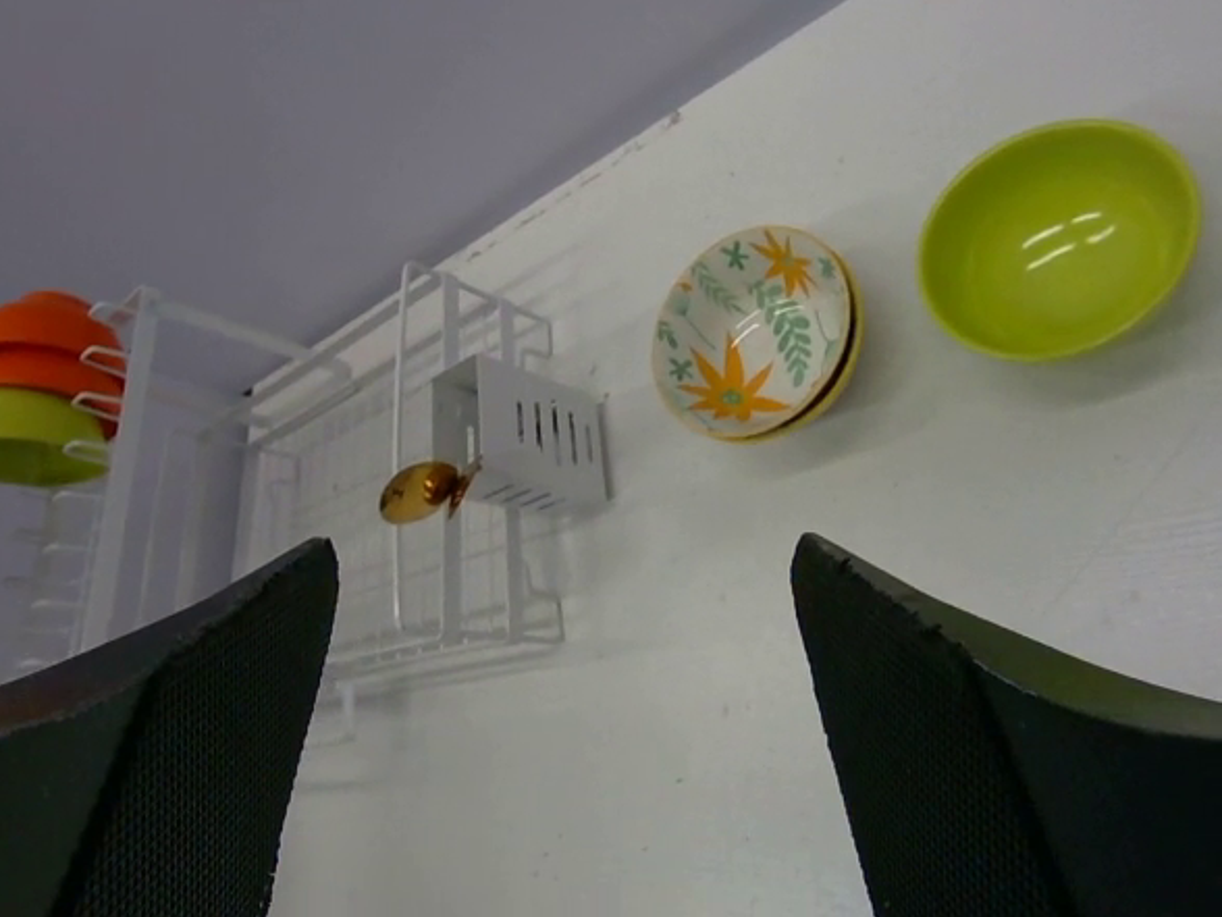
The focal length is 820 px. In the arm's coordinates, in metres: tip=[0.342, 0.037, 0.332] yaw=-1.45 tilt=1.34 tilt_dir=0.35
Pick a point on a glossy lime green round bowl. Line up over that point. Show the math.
Glossy lime green round bowl: at (1060, 238)
Where the gripper would land: (1067, 659)
Gap right in the picture ≈ 0.041 m
Gap up in the picture ≈ 0.189 m
Picture right, in the arm's axes = (cos(yaw), sin(yaw)) = (cos(-1.45), sin(-1.45)) = (0.121, -0.993)
Picture up, in the arm's axes = (-sin(yaw), cos(yaw)) = (0.993, 0.121)
Move = gap right × picture right + gap up × picture up = 0.041 × (0.121, -0.993) + 0.189 × (0.993, 0.121) = (0.193, -0.018) m
Target = tip + move = (0.342, 0.037) + (0.193, -0.018) = (0.535, 0.019) m
Length of the move = √(0.193² + (-0.018)²) = 0.194 m
Lined up before the move (within 0.02 m)? 0.194 ≥ 0.02, so no
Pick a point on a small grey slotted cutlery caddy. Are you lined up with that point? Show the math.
Small grey slotted cutlery caddy: at (526, 435)
Where the gripper would land: (1067, 659)
Gap right in the picture ≈ -0.259 m
Gap up in the picture ≈ 0.150 m
Picture right, in the arm's axes = (cos(yaw), sin(yaw)) = (cos(-1.45), sin(-1.45)) = (0.121, -0.993)
Picture up, in the arm's axes = (-sin(yaw), cos(yaw)) = (0.993, 0.121)
Move = gap right × picture right + gap up × picture up = -0.259 × (0.121, -0.993) + 0.150 × (0.993, 0.121) = (0.118, 0.275) m
Target = tip + move = (0.342, 0.037) + (0.118, 0.275) = (0.460, 0.312) m
Length of the move = √(0.118² + 0.275²) = 0.299 m
Lined up (within 0.02 m)? 0.299 ≥ 0.02, so no
